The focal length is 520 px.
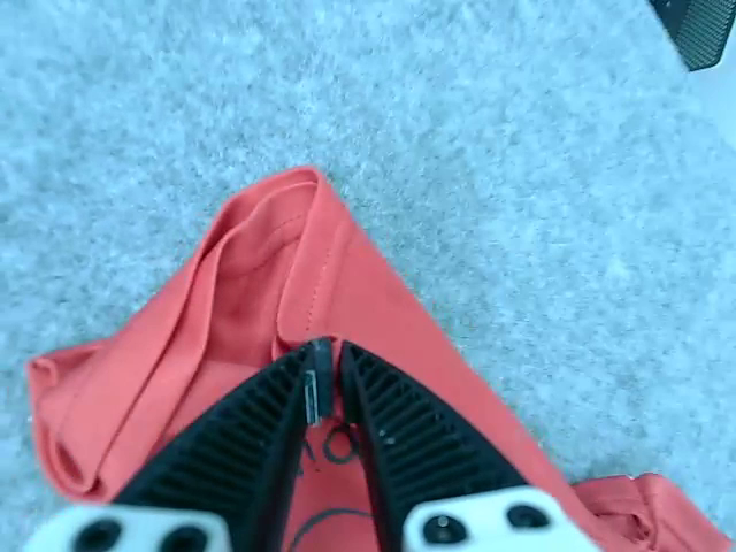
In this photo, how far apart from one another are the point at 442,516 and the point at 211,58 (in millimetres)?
139

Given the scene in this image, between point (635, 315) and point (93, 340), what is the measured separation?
227mm

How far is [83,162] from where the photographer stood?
0.14m

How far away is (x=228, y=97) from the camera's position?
0.16 m

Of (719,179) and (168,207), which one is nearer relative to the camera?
(168,207)

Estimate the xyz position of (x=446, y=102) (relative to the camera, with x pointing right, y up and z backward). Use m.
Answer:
(0.034, 0.061, -0.193)

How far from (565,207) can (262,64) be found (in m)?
0.14

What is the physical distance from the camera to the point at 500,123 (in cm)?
20.4

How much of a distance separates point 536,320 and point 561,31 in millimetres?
119

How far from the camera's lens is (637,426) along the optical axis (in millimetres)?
252

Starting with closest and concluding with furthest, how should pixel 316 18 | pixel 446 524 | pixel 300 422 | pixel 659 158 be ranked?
pixel 446 524 → pixel 300 422 → pixel 316 18 → pixel 659 158

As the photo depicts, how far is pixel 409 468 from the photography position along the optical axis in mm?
88

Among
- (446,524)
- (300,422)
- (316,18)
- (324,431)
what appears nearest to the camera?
(446,524)

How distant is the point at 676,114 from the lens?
0.25 meters

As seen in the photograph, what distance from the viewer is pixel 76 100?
0.14 meters

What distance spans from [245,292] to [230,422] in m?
0.05

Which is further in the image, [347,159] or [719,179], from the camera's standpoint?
[719,179]

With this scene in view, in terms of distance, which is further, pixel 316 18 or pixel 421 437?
pixel 316 18

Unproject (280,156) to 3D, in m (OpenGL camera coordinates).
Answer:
(-0.023, 0.035, -0.166)

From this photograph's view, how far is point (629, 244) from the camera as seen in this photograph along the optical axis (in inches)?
9.49

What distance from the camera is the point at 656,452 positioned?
26.0 cm

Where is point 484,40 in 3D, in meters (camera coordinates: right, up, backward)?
(0.049, 0.086, -0.199)

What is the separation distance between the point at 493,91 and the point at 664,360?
16.1cm
